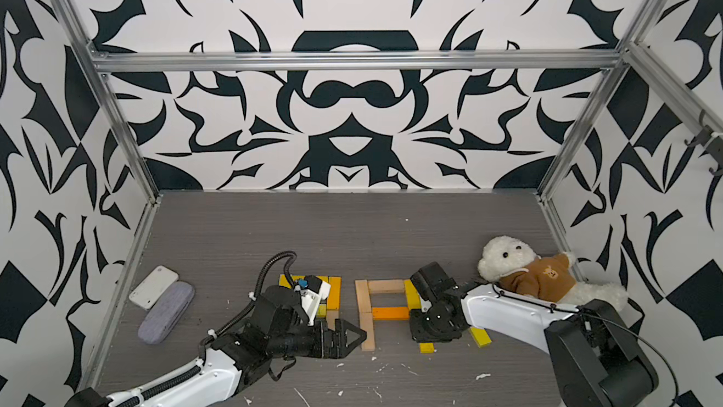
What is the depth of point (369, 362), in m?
0.915
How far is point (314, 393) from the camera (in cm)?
87.0
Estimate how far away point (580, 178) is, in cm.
112.7
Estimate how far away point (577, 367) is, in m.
0.476
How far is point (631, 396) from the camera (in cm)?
48.0
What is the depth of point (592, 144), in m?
1.079
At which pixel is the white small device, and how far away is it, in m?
(148, 293), 0.986 m
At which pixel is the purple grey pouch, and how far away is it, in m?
(159, 321), 0.934 m
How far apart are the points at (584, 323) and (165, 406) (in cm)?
52.6
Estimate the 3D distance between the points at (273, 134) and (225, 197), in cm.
25.9
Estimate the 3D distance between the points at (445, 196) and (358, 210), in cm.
26.6
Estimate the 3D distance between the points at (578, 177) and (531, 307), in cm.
74.5
